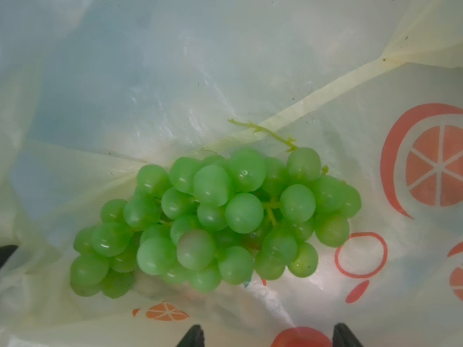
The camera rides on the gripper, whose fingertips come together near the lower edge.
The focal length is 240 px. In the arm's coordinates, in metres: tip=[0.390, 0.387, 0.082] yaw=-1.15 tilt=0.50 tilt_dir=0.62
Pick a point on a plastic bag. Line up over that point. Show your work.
Plastic bag: pixel (450, 127)
Going straight down, the gripper lands at: (272, 287)
Gap right in the image ≈ 0.108 m
Gap up in the image ≈ 0.096 m
Image right, in the arm's axes = (cos(yaw), sin(yaw)) = (cos(-1.15), sin(-1.15)) = (0.408, -0.913)
Image up, in the arm's axes = (-sin(yaw), cos(yaw)) = (0.913, 0.408)
Move = gap right * image right + gap up * image up = 0.108 * (0.408, -0.913) + 0.096 * (0.913, 0.408) = (0.132, -0.059) m
New position = tip + move = (0.390, 0.387) + (0.132, -0.059) = (0.522, 0.328) m
Length of the move = sqrt(0.132^2 + (-0.059)^2) = 0.145 m
Lined up already (within 0.02 m)? 0.145 >= 0.02, so no
